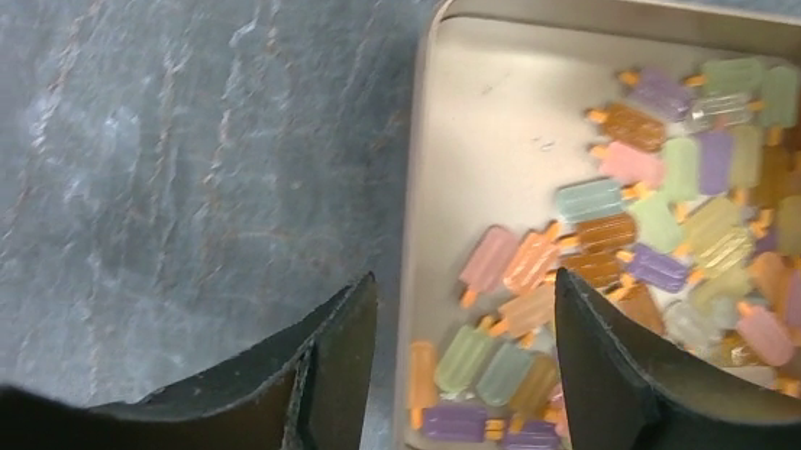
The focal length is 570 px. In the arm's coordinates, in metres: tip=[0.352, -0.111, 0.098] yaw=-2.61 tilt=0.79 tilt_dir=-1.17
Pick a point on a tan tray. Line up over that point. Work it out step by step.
Tan tray: pixel (516, 58)
Going straight down, the gripper lands at: (441, 238)
Offset right in the picture ≈ 0.031 m
Offset up in the picture ≈ 0.073 m
Picture right, in the arm's axes = (cos(yaw), sin(yaw)) = (cos(-2.61), sin(-2.61)) = (-0.862, -0.507)
Picture up, in the arm's axes = (-sin(yaw), cos(yaw)) = (0.507, -0.862)
Move = offset right × picture right + offset up × picture up = 0.031 × (-0.862, -0.507) + 0.073 × (0.507, -0.862) = (0.010, -0.079) m
New position = tip + move = (0.352, -0.111) + (0.010, -0.079) = (0.362, -0.190) m
Length of the move = √(0.010² + (-0.079)²) = 0.080 m
Lined up before the move (within 0.02 m)? 0.080 ≥ 0.02, so no
